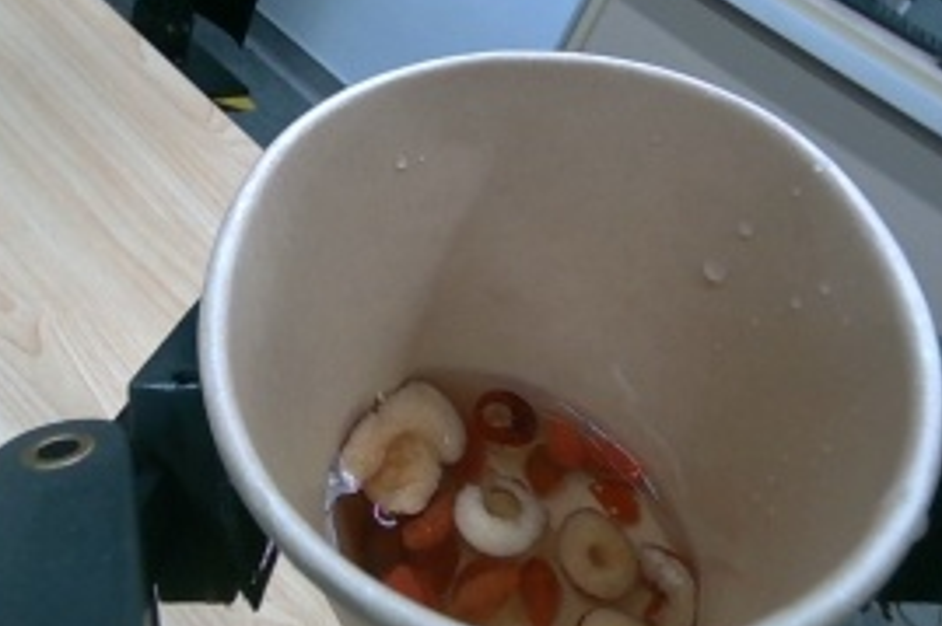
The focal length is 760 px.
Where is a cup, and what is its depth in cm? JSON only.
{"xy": [551, 222], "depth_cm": 11.3}
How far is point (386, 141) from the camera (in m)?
0.09
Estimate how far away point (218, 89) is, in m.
1.66
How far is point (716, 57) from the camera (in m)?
1.33
